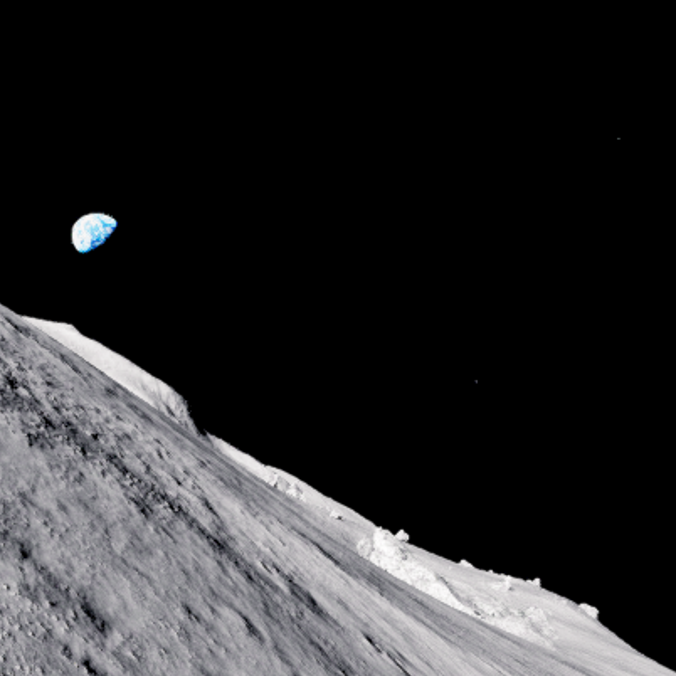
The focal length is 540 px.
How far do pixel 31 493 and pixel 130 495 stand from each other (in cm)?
528

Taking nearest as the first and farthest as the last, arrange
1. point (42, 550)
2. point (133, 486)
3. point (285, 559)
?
point (42, 550) < point (133, 486) < point (285, 559)

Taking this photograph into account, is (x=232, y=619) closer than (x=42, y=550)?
No

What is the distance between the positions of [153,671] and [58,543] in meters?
3.20

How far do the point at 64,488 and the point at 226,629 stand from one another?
5182 mm

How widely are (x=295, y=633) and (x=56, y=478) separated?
294 inches

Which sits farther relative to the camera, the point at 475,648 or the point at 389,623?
the point at 475,648

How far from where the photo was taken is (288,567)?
21.1 m

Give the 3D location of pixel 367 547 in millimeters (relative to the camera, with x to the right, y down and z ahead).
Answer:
(3728, 29431, 73402)

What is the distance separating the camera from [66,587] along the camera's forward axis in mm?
7921

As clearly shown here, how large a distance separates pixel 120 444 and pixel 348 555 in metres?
25.7

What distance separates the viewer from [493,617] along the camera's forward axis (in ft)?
212

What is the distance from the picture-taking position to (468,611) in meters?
63.9

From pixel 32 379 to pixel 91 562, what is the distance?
16708 mm

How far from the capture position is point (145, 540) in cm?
1257

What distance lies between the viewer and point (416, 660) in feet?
65.9

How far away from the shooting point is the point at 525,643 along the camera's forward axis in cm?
5592

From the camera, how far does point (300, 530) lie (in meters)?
36.9

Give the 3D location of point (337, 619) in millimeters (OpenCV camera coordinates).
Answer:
(-92, 9930, 18125)

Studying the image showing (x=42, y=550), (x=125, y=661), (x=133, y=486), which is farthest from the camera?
(x=133, y=486)

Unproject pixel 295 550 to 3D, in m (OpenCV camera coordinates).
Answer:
(-2.26, 10.88, 26.26)

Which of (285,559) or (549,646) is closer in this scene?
(285,559)

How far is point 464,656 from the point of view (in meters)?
27.4
